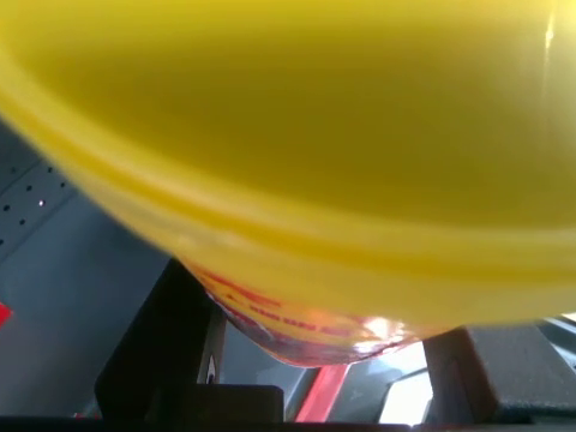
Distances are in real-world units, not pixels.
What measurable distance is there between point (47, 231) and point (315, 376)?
0.922 ft

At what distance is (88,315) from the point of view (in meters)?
0.336

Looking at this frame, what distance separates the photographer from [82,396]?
0.299 m

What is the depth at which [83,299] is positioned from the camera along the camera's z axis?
34.3 cm

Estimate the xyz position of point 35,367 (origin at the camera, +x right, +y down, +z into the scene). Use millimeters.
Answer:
(-197, 119, 310)

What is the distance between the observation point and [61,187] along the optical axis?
38.6 cm

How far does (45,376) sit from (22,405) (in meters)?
0.023

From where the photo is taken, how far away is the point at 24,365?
0.311 m

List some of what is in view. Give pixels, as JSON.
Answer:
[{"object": "yellow lid", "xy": [299, 132]}]

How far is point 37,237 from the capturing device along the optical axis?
37.4 centimetres

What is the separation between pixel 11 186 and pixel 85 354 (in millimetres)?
156

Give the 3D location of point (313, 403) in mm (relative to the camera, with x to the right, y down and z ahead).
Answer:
(20, 146, 309)

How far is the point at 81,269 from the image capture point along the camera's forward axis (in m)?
0.358

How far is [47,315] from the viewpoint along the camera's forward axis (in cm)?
33.4

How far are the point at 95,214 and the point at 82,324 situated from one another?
0.111 meters
